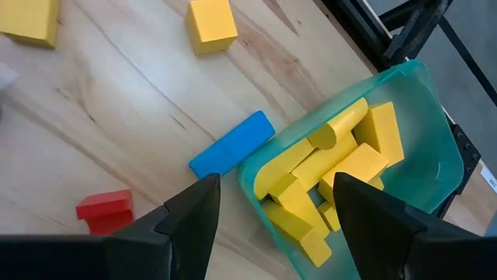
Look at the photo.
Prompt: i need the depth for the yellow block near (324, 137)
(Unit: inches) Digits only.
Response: 8.4

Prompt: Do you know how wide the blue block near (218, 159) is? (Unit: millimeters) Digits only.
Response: 24

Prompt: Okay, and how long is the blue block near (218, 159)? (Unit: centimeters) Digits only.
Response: 7.5

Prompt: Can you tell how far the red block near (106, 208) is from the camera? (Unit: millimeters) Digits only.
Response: 165

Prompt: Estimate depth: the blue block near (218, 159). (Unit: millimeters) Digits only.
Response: 203

